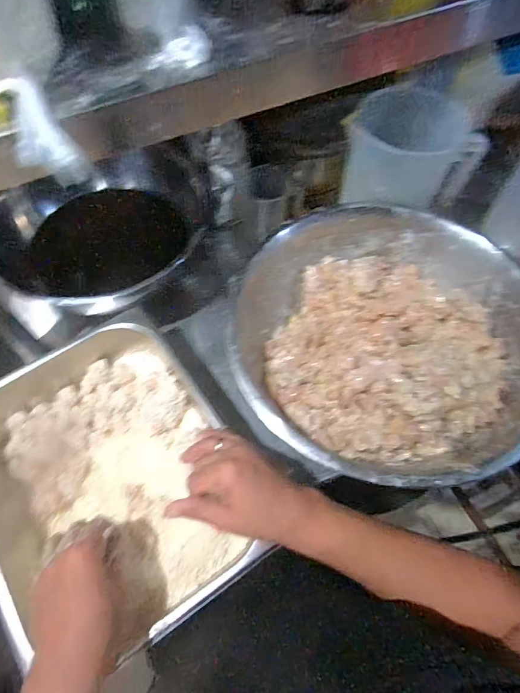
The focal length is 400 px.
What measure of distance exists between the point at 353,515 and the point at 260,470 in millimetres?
97

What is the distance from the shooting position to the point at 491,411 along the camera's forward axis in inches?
18.40

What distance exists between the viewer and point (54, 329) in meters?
0.597

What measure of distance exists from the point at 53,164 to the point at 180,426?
0.295 m

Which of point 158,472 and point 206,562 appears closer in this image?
point 206,562

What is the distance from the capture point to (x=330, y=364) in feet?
1.645

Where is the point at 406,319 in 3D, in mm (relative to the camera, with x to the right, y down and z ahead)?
(176, -31, 508)

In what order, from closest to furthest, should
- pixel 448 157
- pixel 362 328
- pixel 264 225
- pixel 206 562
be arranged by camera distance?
pixel 206 562
pixel 362 328
pixel 448 157
pixel 264 225

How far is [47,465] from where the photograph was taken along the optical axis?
1.530ft

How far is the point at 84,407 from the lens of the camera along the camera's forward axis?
48.7 centimetres

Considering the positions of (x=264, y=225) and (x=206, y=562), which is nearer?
(x=206, y=562)

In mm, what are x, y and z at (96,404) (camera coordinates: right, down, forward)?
(-206, 75, 492)

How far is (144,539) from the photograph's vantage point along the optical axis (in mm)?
405

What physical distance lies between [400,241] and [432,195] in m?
0.099

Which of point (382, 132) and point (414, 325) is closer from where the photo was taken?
point (414, 325)

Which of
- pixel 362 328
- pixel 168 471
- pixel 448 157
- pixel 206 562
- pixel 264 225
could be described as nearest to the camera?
pixel 206 562

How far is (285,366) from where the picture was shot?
50.4 centimetres

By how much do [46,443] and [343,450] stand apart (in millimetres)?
353

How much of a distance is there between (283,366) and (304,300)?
0.113 m

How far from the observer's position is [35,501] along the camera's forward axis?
0.454 meters

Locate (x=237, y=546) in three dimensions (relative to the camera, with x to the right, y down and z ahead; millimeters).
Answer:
(-24, 203, 400)

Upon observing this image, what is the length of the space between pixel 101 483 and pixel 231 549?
0.179 meters

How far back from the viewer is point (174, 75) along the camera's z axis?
368 mm
